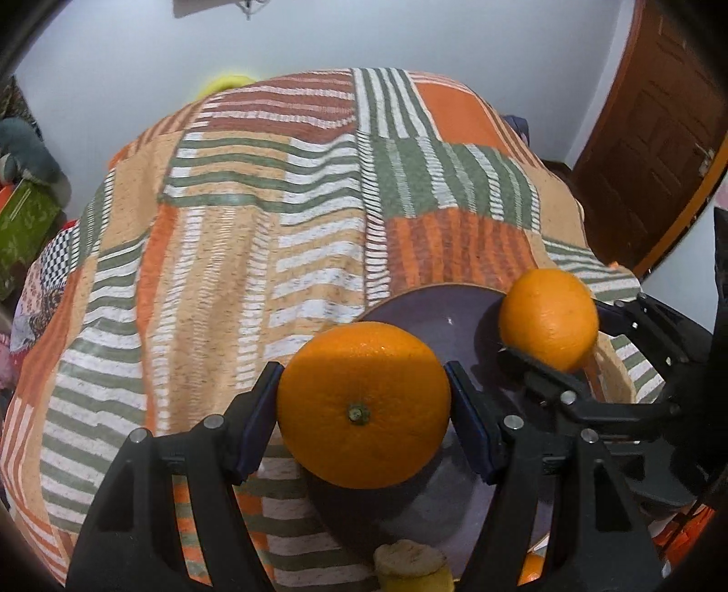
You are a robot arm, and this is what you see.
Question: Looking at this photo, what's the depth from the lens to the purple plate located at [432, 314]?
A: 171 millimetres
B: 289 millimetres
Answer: A

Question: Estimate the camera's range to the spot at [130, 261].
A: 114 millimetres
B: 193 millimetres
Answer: B

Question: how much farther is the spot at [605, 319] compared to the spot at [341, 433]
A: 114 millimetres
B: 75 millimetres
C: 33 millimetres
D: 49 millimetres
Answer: D

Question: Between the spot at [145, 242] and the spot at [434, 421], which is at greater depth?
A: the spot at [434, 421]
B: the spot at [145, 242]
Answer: B

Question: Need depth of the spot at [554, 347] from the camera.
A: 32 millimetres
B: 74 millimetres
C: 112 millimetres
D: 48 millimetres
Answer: C

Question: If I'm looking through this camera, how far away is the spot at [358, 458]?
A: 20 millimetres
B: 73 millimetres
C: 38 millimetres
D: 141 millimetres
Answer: B

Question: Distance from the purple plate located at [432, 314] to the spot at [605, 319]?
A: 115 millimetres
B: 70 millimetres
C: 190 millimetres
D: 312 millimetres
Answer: A

